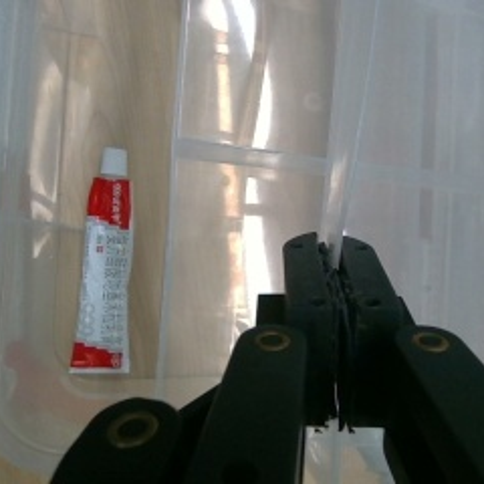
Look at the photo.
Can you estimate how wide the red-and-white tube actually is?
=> 2.6 cm
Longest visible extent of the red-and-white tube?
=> 13.6 cm
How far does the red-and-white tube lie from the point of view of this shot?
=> 25.8 cm
